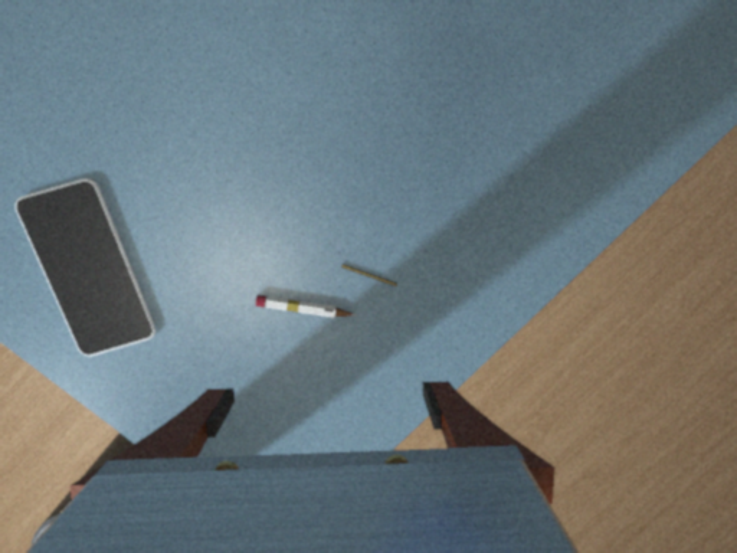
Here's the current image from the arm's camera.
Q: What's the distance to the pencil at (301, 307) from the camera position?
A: ~16.2 inches
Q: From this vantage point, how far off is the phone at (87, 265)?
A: ~15.4 inches
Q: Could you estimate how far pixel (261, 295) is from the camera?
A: ~16.1 inches
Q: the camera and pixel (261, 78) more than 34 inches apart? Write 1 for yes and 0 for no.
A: 0
